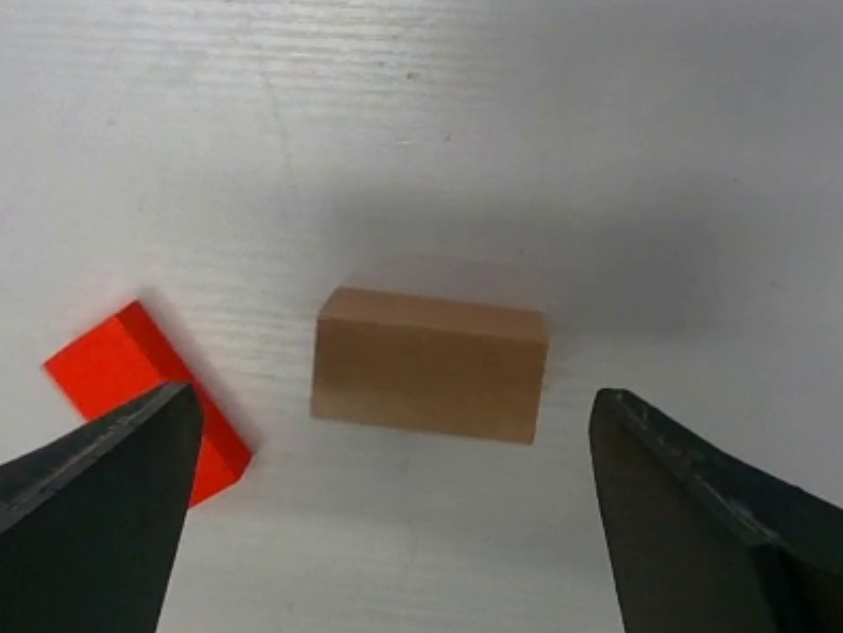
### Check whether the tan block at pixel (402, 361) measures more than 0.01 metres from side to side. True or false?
True.

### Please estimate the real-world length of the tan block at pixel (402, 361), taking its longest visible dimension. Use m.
About 0.048 metres.

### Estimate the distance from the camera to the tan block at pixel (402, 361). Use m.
About 0.176 metres.

